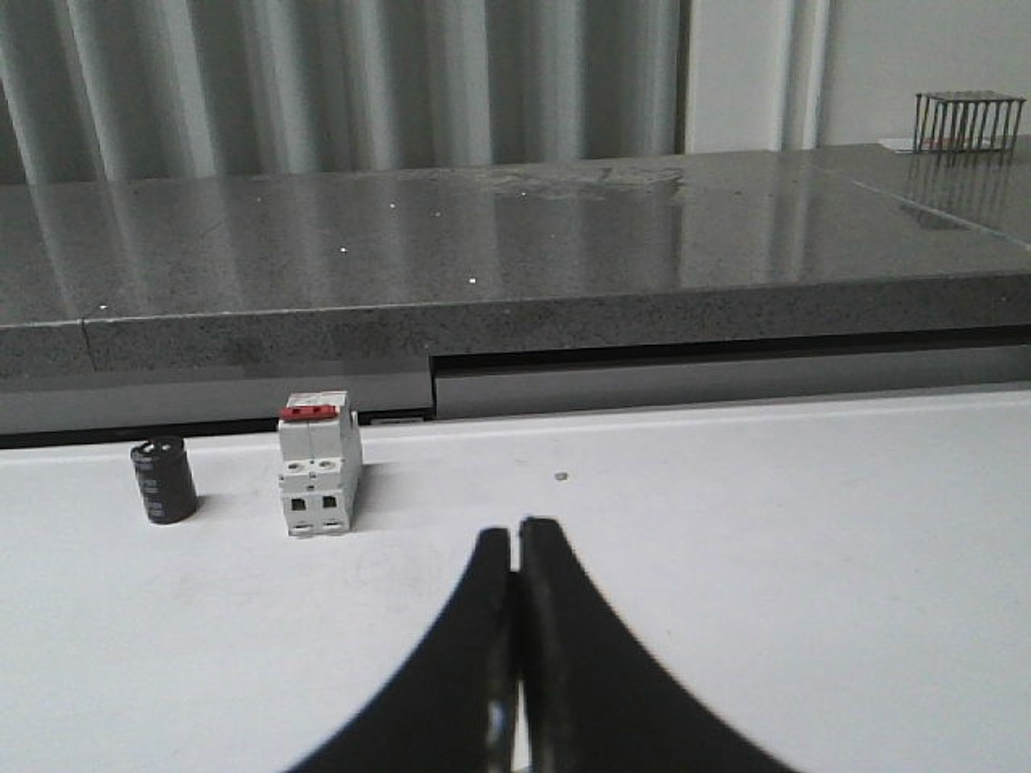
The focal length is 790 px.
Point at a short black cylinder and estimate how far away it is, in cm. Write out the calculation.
Position in the image: (163, 475)
Opposite edges: (154, 438), (175, 521)
Apparent span = sqrt((175 - 154)^2 + (521 - 438)^2) = 86 px
Real span ≈ 5.2 cm
Depth = focal length * real span / apparent span = 790 * 5.2 / 86 = 47.8 cm
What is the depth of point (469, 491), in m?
0.502
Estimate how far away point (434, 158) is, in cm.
107.4
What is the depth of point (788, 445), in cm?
54.1
